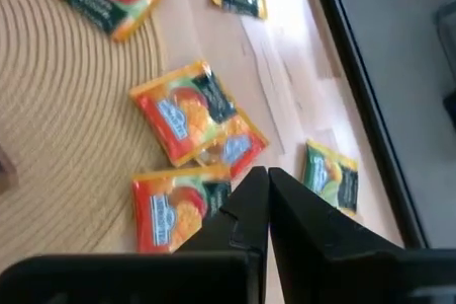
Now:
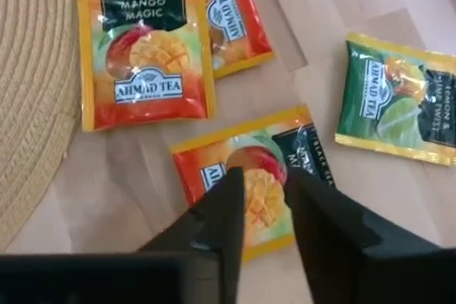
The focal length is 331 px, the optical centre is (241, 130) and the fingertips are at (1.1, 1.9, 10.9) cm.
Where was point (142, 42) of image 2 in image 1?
[206, 122]
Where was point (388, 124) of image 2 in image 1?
[325, 195]
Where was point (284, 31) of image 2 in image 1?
[274, 131]
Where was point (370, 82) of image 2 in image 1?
[317, 170]
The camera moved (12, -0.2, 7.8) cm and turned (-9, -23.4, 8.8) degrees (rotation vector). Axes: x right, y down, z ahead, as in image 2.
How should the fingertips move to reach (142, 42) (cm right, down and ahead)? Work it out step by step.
In image 1: (206, 122)
Lens distortion: small
With the camera's turn undone = (206, 122) rotated by (9, 23.4, -8.8) degrees = (340, 62)
Shift in x = 340 - 142 = 198 px
Pixels from centre = 340 - 241 = 99 px
Depth = (focal length * move right - pixels from centre * move ahead) / shift = (331 * 12 - 99 * 7.8) / 198 = (3972 - 772.2) / 198 = 3199.8 / 198 = 16.2 cm
Right of the camera = (x - centre x) * depth / focal length = (142 - 241) * 16.2 / 331 = -4.8 cm
Down from the camera = (y - centre y) * depth / focal length = (42 - 130) * 16.2 / 331 = -4.3 cm
From the fingertips = (right, down, depth) - fingertips = (-4.8, -4.3, 16.2) - (1.1, 1.9, 10.9) = (-5.9, -6.2, 5.3) cm
Would closing now pinch that exact spot? no
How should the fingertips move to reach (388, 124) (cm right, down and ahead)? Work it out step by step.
In image 1: (325, 195)
Lens distortion: small
With the camera's turn undone = (325, 195) rotated by (9, 23.4, -8.8) degrees = (500, 122)
Shift in x = 500 - 388 = 112 px
Pixels from centre = 500 - 241 = 259 px
Depth = (focal length * move right - pixels from centre * move ahead) / shift = (331 * 12 - 259 * 7.8) / 112 = (3972 - 2020.2) / 112 = 1951.8 / 112 = 17.4 cm
Right of the camera = (x - centre x) * depth / focal length = (388 - 241) * 17.4 / 331 = 7.7 cm
Down from the camera = (y - centre y) * depth / focal length = (124 - 130) * 17.4 / 331 = -0.3 cm
From the fingertips = (right, down, depth) - fingertips = (7.7, -0.3, 17.4) - (1.1, 1.9, 10.9) = (6.6, -2.2, 6.5) cm
Would closing now pinch that exact spot? no
